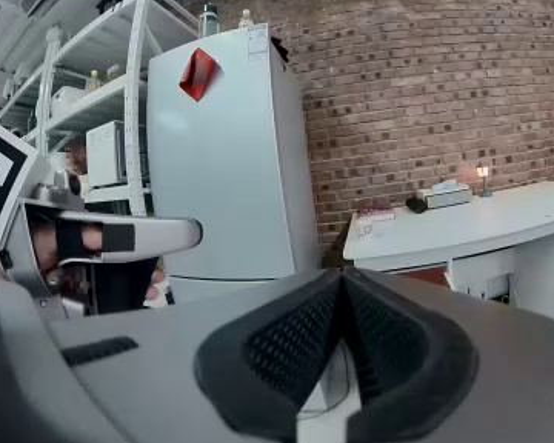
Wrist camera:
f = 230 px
Input: how far is it the point at 317,89 to the point at 350,77
(Unit: m)
Output: 0.198 meters
Input: Depth estimate for the point at 520,40, please. (Unit: m)
Output: 0.612 meters
Input: Kindly provide the distance between the point at 228,133 and the desk at 503,216. (Unit: m)
Output: 1.023 meters
Input: How much distance separates the camera from the desk at 503,216 in m?
Output: 0.609 meters
